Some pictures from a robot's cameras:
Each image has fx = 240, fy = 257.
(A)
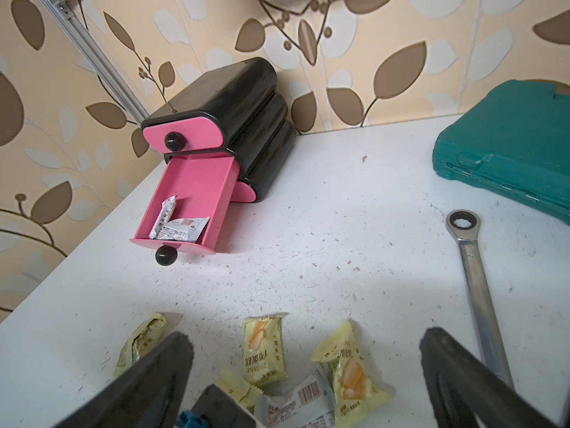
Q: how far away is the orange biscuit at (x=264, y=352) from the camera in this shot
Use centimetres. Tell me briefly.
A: About 26.9 cm.
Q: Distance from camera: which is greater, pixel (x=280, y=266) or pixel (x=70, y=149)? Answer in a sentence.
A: It's pixel (x=70, y=149).
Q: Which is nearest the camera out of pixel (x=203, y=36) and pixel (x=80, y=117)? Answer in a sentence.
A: Pixel (x=203, y=36) is closer.
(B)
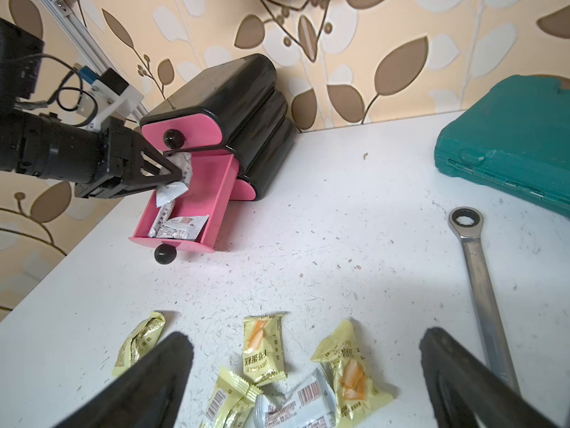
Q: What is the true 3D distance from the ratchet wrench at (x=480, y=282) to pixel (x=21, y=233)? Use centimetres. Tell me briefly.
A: Approximately 89.5 cm.
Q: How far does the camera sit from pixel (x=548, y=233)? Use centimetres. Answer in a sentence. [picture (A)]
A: It's about 24.5 cm away.
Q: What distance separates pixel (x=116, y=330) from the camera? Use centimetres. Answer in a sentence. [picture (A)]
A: It's about 40.0 cm away.
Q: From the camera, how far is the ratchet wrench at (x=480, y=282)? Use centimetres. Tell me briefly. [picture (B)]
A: Around 23.8 cm.
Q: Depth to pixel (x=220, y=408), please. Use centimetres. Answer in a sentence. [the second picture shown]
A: I'd estimate 24.1 cm.
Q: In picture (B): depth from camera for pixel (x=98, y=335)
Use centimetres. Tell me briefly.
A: About 40.8 cm.
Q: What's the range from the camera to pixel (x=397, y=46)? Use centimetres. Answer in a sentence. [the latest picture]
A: It's roughly 40.1 cm from the lens.
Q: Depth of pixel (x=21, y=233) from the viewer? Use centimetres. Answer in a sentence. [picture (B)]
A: The camera is 60.3 cm from pixel (x=21, y=233).
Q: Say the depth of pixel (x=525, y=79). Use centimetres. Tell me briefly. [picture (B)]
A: 33.8 cm, roughly.
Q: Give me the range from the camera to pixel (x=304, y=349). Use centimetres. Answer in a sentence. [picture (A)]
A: It's about 27.3 cm away.
